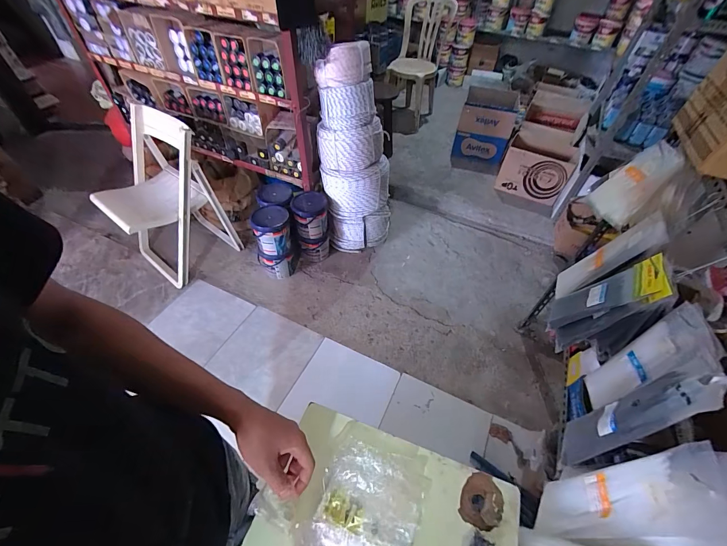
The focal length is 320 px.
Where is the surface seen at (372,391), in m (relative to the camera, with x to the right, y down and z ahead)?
(0.041, 0.512, 1.384)

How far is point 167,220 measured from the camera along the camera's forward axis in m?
1.48

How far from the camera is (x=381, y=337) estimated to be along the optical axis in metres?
1.55

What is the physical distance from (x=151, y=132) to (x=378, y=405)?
5.597 ft

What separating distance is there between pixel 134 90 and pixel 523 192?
8.176ft

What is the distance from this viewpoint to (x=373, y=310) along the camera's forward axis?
1655 mm

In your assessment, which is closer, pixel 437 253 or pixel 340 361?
pixel 340 361

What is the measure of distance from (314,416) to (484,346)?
1.15 meters

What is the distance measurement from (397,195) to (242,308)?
4.168 ft

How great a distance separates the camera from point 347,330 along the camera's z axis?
62.17 inches

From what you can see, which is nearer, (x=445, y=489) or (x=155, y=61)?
(x=445, y=489)

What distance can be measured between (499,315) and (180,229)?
1646 millimetres

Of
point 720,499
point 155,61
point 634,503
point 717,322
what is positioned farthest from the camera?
point 155,61

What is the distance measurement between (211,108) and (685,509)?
6.808ft

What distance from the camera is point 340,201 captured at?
66.94 inches

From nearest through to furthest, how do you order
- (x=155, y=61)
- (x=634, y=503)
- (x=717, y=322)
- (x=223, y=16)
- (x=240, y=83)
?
1. (x=634, y=503)
2. (x=717, y=322)
3. (x=223, y=16)
4. (x=240, y=83)
5. (x=155, y=61)

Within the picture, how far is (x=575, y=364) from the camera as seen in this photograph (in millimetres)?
914

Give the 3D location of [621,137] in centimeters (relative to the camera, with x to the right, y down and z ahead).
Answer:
(137.9, -72.3, 171.3)

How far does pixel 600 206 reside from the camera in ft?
2.52

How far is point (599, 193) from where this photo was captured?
78.2cm

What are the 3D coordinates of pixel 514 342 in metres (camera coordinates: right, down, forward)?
(0.737, 0.338, 1.567)

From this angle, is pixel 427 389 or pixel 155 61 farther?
pixel 155 61

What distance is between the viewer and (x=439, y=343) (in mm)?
1536
